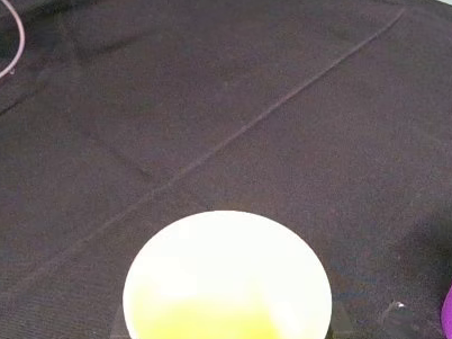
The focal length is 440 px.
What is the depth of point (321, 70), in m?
0.357
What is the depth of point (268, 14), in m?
0.423
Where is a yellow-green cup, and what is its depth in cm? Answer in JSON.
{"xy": [227, 295], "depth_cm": 17.4}
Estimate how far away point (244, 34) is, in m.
0.398
